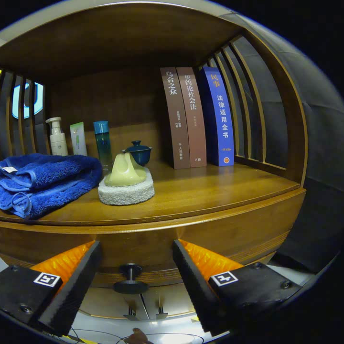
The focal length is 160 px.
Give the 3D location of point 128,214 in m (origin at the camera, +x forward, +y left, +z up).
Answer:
(0.148, 0.044, -0.049)

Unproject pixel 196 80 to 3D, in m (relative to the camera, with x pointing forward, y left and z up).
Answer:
(0.319, -0.075, 0.256)

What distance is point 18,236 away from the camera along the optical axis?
9.7cm

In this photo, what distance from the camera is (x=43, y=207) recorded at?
0.126 meters

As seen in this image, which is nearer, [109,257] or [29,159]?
[109,257]

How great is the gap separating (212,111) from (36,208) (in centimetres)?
35.9

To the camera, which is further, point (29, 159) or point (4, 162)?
point (29, 159)

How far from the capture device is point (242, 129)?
34.4cm

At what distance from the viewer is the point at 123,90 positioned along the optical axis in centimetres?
40.4

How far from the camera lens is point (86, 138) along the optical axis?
421 mm

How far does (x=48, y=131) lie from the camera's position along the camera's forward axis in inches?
14.02

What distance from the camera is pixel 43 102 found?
322 mm

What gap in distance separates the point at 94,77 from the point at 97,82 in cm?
2.4

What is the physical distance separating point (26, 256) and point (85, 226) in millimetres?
114

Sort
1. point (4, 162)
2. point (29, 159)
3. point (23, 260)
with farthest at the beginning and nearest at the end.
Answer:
point (29, 159), point (4, 162), point (23, 260)

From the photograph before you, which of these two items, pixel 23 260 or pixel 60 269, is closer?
pixel 60 269

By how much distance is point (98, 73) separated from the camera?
0.367 metres

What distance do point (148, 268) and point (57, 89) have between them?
1.956 ft

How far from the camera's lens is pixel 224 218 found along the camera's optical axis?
0.465 ft

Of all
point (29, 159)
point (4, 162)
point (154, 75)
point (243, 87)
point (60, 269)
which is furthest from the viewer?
point (154, 75)

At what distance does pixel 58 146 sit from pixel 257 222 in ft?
1.456

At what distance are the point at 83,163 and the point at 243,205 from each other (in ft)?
0.780

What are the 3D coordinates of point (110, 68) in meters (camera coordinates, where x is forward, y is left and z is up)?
(0.365, 0.168, 0.386)
